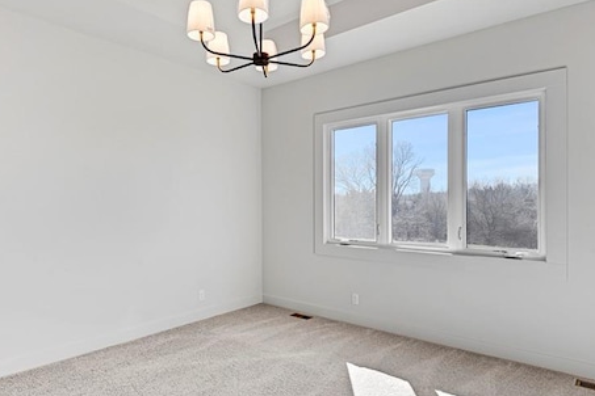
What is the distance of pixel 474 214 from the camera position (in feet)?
12.3

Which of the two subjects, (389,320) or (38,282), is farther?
(389,320)

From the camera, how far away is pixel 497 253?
11.8 ft

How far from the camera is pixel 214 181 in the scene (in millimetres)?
4656

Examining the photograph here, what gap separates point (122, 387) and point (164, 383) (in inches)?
11.1

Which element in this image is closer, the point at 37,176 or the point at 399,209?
the point at 37,176

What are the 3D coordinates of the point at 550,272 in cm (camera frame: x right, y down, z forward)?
(188, 56, 325)

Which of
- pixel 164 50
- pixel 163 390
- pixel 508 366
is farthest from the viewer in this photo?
pixel 164 50

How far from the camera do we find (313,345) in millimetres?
3731

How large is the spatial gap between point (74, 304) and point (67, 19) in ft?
7.56

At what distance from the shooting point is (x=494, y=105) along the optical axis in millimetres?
3650

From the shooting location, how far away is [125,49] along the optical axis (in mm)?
3809

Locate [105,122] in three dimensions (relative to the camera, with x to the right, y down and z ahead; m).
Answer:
(-1.69, -0.66, 3.65)

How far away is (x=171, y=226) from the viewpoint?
4203 millimetres

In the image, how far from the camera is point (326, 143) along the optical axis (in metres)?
4.70

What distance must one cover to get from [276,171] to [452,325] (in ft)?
8.30

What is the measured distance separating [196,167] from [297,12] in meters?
1.84

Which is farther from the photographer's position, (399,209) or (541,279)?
(399,209)

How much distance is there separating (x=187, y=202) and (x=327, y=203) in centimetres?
152

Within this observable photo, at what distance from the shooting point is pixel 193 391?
281cm

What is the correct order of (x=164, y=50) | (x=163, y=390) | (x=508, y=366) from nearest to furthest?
(x=163, y=390)
(x=508, y=366)
(x=164, y=50)

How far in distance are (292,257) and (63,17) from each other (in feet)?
10.6

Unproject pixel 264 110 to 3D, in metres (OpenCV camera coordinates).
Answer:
(-0.41, -1.07, 5.20)
